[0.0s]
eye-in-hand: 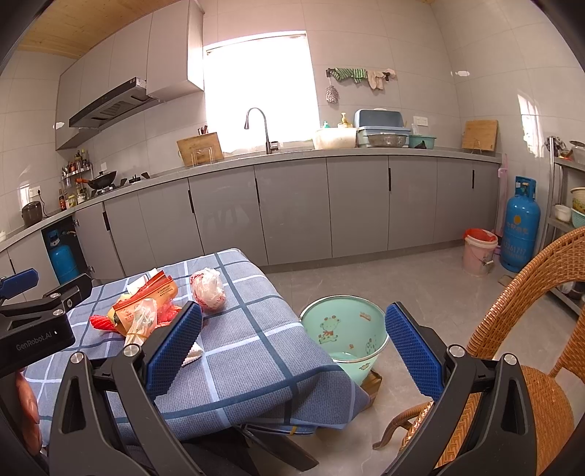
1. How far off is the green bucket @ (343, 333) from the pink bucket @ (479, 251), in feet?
3.7
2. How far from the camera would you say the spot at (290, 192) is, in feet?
4.3
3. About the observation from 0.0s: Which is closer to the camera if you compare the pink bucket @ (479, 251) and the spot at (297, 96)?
pink bucket @ (479, 251)
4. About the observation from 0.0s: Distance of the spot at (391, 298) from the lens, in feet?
3.7
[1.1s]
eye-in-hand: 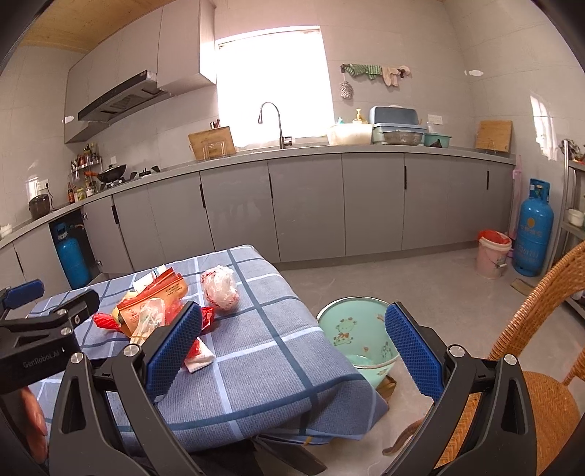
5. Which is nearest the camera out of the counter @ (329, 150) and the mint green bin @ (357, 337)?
mint green bin
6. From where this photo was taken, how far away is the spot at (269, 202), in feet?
4.3
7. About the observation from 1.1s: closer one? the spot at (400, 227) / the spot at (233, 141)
spot at (400, 227)
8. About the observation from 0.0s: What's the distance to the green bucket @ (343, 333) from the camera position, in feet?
2.0
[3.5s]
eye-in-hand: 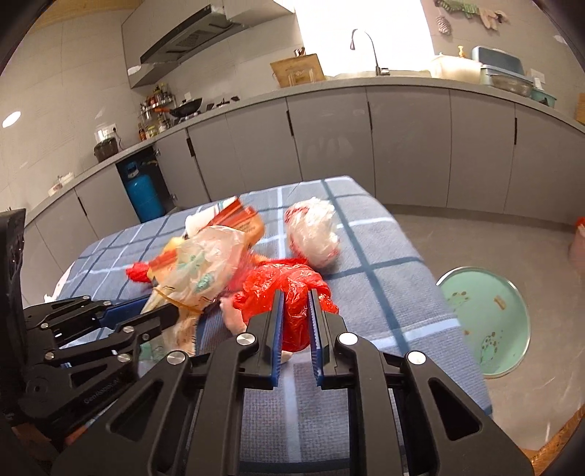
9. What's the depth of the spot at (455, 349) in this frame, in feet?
0.5
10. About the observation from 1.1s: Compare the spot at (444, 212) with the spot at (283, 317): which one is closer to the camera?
spot at (283, 317)
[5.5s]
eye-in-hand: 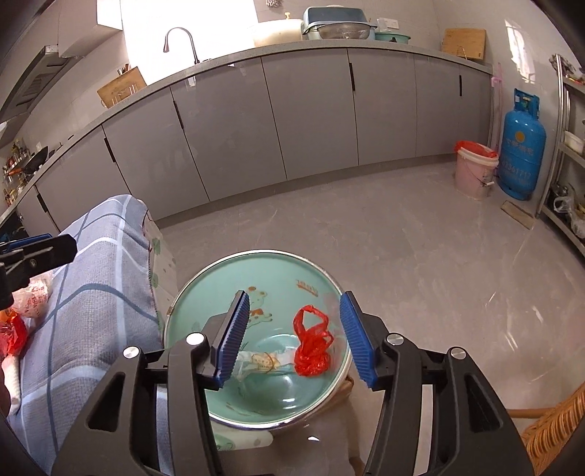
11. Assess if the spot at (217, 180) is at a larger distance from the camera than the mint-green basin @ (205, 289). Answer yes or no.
yes
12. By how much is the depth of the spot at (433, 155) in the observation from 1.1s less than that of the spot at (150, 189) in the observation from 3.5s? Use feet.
1.6
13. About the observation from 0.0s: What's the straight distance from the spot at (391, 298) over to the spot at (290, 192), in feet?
2.8
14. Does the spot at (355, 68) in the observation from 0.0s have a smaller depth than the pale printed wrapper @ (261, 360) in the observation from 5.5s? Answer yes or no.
no
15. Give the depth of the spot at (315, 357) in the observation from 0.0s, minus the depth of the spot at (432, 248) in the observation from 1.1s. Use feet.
-3.7
